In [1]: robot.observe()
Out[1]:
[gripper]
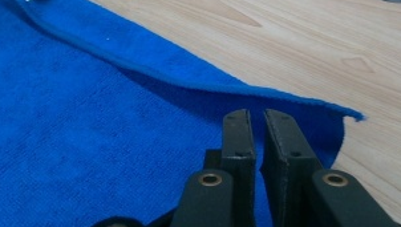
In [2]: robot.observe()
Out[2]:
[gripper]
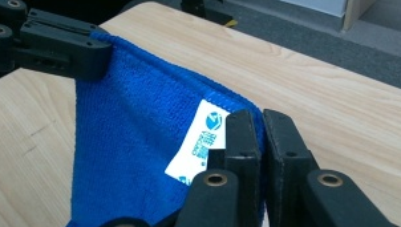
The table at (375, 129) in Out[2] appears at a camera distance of 0.267 m.
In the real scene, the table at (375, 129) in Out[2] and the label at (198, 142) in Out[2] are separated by 0.237 m, point to point.
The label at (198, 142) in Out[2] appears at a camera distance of 0.105 m.
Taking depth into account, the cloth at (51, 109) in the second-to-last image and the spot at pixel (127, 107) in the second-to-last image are 0.048 m apart.
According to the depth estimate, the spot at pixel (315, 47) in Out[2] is 1.293 m from the camera.
